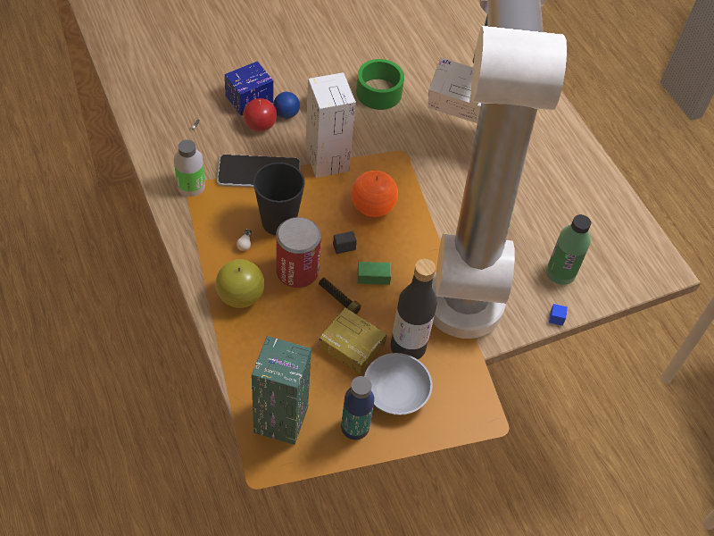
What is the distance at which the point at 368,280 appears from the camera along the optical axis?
5.672 feet

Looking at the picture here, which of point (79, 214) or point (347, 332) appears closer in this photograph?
point (347, 332)

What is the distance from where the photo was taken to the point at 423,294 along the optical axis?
1515 mm

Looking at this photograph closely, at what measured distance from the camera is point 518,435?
2.427 metres

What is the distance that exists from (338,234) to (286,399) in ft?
1.330

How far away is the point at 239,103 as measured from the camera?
75.38 inches

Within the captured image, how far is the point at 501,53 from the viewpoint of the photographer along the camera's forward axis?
1336 mm

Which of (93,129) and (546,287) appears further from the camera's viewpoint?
(93,129)

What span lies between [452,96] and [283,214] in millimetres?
371

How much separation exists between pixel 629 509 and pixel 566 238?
3.085ft

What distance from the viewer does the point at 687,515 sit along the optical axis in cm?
233.9

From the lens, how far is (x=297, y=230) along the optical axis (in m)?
1.656

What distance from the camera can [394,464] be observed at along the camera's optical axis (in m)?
2.363

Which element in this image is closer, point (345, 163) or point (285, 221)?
point (285, 221)

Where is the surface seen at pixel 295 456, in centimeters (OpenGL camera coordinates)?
(-9.4, -29.0, -154.8)

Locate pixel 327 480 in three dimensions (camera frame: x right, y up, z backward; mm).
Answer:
(-67, -491, -2329)

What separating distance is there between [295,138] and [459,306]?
1.616ft
